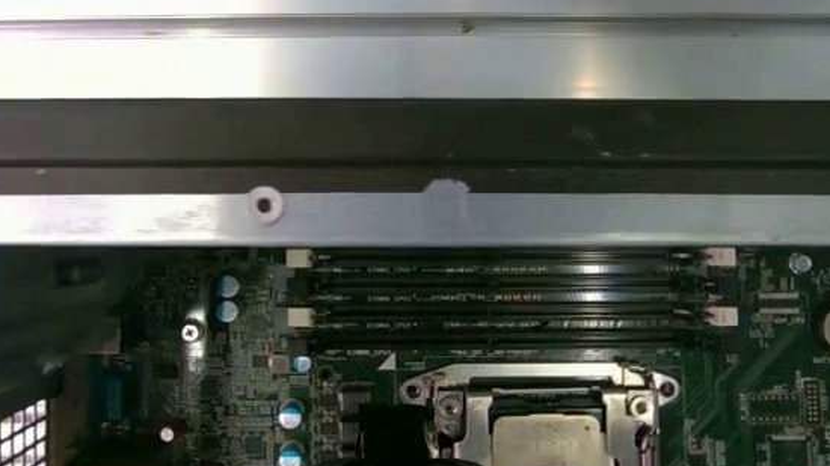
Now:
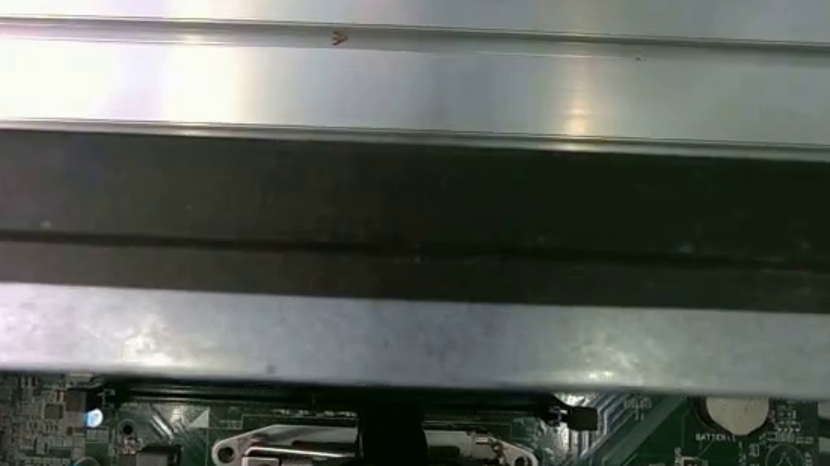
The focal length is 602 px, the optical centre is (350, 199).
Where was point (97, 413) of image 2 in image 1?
[305, 359]
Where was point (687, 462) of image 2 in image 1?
[806, 382]
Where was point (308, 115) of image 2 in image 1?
[447, 96]
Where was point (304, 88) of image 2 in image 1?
[442, 72]
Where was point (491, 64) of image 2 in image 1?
[607, 44]
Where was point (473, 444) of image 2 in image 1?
[623, 373]
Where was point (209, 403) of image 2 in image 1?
[394, 347]
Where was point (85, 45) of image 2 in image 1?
[244, 41]
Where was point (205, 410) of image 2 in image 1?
[392, 354]
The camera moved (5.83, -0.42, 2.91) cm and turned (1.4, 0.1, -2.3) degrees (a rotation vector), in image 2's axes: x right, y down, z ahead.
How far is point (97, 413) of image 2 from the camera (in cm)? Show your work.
Match in image 1: (305, 359)
Lens distortion: small
Corrected for the turn = (305, 359) rotated by (-1.4, -0.1, 2.3) degrees = (297, 373)
Parallax in x = 297 - 97 = 200 px
Pixels from centre = 297 - 350 = -53 px
Depth = (focal length * move right - pixels from centre * move ahead) / parallax = (602 * 5.83 - (-53) * 2.91) / 200 = (3509.66 - (-154.23)) / 200 = 3663.89 / 200 = 18.3 cm
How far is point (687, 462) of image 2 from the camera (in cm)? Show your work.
Match in image 1: (806, 382)
Lens distortion: small
Corrected for the turn = (806, 382) rotated by (-1.4, -0.1, 2.3) degrees = (800, 416)
Parallax in x = 800 - 687 = 113 px
Pixels from centre = 800 - 350 = 450 px
Depth = (focal length * move right - pixels from centre * move ahead) / parallax = (602 * 5.83 - 450 * 2.91) / 113 = (3509.66 - 1309.5) / 113 = 2200.16 / 113 = 19.5 cm
